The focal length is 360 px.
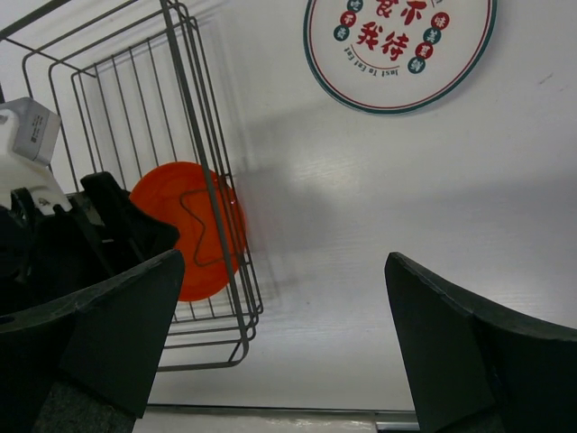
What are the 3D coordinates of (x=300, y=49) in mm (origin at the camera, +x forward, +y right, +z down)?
(398, 5, -186)

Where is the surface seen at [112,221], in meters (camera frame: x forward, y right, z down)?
(0.259, -0.136, 0.005)

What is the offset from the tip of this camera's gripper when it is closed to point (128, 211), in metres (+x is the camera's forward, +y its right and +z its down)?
(0.120, -0.123, -0.021)

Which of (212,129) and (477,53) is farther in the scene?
(212,129)

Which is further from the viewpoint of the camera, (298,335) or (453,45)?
(298,335)

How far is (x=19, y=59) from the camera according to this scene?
536 mm

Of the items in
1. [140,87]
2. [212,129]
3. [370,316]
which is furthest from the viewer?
[140,87]

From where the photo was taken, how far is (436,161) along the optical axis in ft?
1.205

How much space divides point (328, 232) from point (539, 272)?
0.218 m

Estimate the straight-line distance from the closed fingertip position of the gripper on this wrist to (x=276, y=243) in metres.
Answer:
0.286

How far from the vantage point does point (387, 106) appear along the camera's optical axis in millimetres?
369

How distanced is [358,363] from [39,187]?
0.365 m

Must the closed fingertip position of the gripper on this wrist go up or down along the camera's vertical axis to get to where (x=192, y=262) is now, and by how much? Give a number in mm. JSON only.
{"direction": "down", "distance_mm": 32}

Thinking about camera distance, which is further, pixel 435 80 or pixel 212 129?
pixel 212 129

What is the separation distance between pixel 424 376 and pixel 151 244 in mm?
255

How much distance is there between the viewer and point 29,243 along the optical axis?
220 millimetres

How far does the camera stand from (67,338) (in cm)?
7.6

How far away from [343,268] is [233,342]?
18.2cm

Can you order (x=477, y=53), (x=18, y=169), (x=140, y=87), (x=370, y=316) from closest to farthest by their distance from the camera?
(x=18, y=169)
(x=477, y=53)
(x=370, y=316)
(x=140, y=87)

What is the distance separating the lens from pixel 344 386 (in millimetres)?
428

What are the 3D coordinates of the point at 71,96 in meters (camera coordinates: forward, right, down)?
(0.512, -0.329, -0.171)

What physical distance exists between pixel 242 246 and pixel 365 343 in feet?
0.607

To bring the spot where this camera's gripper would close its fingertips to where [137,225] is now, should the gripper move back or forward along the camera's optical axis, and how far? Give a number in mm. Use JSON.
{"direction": "forward", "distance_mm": 133}

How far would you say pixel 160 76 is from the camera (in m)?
0.459

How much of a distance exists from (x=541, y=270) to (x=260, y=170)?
31.8 centimetres

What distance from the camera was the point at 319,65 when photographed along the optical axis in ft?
1.254

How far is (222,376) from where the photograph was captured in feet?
1.580
